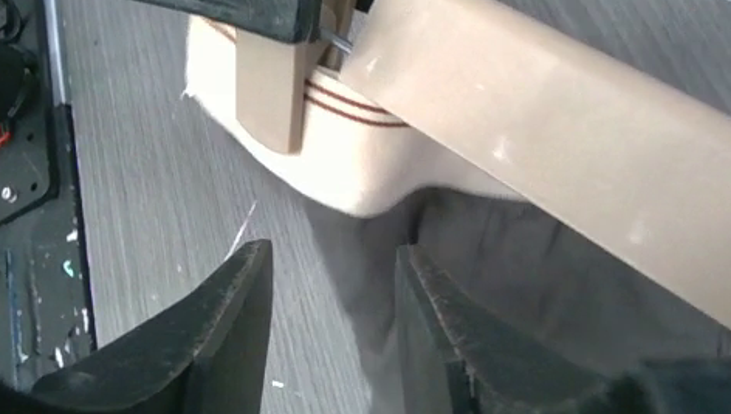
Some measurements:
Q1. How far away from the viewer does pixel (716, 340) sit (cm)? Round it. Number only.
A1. 26

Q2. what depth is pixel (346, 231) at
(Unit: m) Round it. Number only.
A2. 0.34

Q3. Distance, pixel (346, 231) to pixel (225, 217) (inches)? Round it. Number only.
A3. 3

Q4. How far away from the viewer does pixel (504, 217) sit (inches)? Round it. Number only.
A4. 12

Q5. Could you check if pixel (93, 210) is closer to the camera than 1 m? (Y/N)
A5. Y

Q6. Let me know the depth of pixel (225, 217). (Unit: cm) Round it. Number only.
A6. 38

